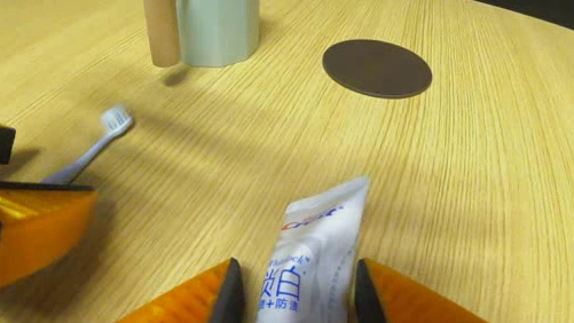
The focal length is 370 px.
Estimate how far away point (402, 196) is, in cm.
18.0
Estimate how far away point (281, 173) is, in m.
0.19
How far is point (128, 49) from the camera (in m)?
0.30
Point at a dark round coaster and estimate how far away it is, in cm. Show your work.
Location: (375, 68)
Opposite edges: (323, 62), (431, 74)
Apparent size = √((431 − 323)² + (74 − 62)²) = 109 px
Actual size ≈ 8.6 cm
Distance from the camera = focal length × actual size ÷ apparent size = 370 × 8.6 ÷ 109 = 29.2 cm
